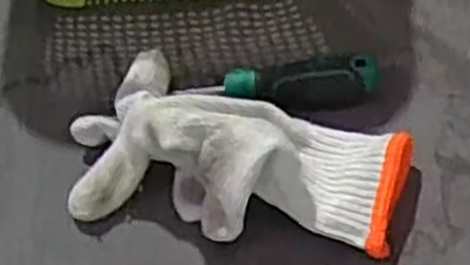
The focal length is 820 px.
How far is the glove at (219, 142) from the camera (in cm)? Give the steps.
Edge pixels: (69, 126), (410, 172)
Actual size: about 18.4 cm
Size in the image = sqrt((410 - 69)^2 + (172 - 126)^2) = 344 px
Depth = focal length * actual size / size in the image = 820 * 18.4 / 344 = 43.9 cm
